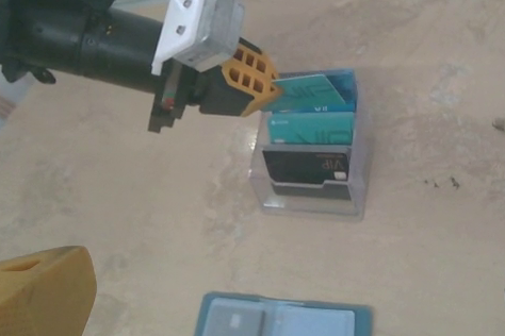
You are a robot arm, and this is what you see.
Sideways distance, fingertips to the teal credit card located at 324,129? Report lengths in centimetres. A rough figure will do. Right: 2 centimetres
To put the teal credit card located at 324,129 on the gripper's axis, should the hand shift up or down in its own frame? Down
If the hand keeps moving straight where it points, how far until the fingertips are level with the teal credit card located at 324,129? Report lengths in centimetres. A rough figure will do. 28 centimetres
